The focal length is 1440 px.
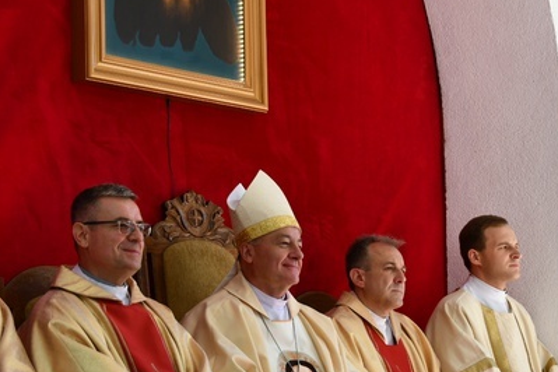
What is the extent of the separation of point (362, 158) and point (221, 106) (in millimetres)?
1176

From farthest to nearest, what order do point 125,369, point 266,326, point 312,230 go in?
point 312,230, point 266,326, point 125,369

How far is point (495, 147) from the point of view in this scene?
25.4 feet

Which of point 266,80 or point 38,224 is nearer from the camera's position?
point 38,224

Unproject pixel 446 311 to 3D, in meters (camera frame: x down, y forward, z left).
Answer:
(0.60, 6.86, -0.80)

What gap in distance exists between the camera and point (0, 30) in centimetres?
540

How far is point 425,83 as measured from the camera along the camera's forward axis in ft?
25.7

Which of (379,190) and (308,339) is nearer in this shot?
(308,339)

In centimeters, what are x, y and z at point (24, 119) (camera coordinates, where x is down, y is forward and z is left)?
(-25, 545, 96)

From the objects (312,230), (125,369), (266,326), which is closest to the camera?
(125,369)

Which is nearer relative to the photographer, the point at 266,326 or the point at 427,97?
the point at 266,326

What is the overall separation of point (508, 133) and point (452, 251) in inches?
27.6

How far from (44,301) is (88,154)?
919 mm

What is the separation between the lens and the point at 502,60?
773 centimetres

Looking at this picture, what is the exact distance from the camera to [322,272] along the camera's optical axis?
6.92 metres

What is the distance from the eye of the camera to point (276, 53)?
22.2ft

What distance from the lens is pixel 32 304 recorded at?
16.7 feet

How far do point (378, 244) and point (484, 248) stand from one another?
0.79 meters

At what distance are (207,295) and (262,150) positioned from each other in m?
0.97

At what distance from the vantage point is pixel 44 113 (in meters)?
5.54

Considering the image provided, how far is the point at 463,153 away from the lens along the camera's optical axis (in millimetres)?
7829

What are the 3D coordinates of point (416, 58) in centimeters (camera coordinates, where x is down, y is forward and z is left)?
(-69, 777, -74)

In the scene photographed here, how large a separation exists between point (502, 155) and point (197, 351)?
9.77 feet
